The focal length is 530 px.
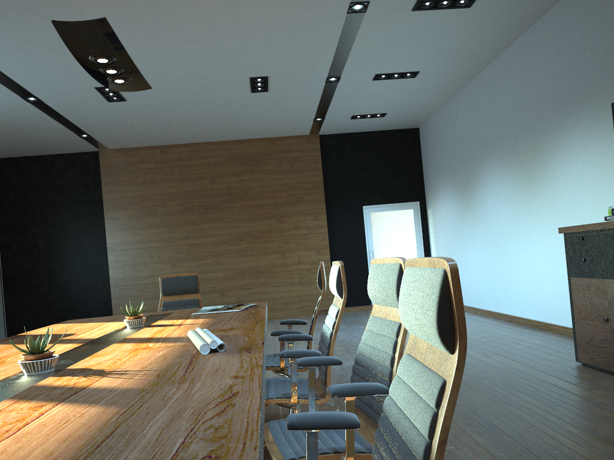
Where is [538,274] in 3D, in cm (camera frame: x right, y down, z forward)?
(294, 25, 674)

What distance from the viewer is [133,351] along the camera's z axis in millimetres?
2439

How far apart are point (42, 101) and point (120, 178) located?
3.17 meters

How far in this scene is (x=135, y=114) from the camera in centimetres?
846

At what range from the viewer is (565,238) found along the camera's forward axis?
4762 mm

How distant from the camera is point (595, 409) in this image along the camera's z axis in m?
3.47

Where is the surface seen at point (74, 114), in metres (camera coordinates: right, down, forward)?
(-3.59, -2.17, 8.18)

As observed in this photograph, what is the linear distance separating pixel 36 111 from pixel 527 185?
705 centimetres

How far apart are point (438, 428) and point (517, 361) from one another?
440 cm

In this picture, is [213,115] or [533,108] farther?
[213,115]

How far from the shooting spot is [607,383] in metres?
4.06

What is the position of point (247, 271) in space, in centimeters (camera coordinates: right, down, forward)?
(-121, 35, 1075)

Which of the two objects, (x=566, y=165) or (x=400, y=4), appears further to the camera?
(x=566, y=165)

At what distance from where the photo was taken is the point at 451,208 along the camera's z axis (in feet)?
31.8

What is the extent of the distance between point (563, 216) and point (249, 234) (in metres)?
6.22

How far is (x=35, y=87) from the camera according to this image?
693 centimetres

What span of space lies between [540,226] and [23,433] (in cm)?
648

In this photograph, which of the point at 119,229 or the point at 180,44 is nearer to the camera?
the point at 180,44

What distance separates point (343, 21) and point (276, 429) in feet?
16.0

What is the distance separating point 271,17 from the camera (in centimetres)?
556

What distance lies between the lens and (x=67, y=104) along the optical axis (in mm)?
7717

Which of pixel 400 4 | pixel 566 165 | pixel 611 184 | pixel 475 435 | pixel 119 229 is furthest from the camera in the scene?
pixel 119 229

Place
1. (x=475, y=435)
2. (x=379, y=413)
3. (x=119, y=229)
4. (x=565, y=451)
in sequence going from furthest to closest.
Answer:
(x=119, y=229), (x=475, y=435), (x=565, y=451), (x=379, y=413)
